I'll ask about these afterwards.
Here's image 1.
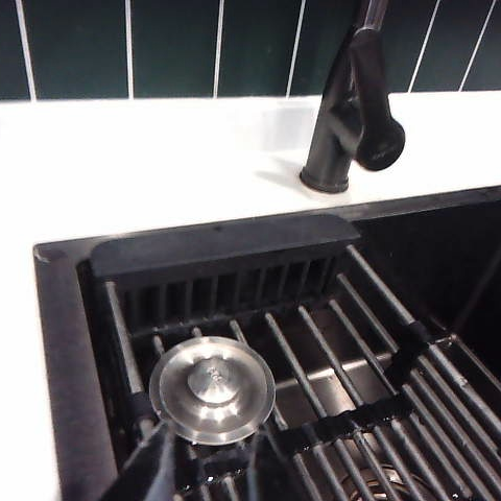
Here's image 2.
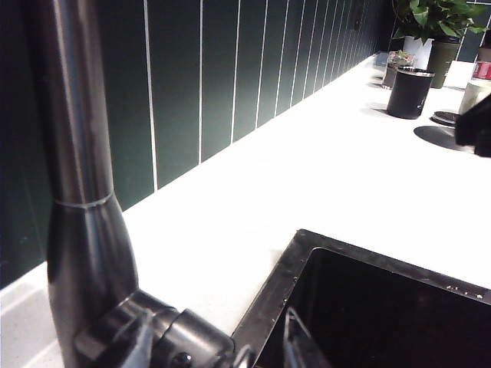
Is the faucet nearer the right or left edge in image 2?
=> Left
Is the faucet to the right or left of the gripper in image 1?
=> Right
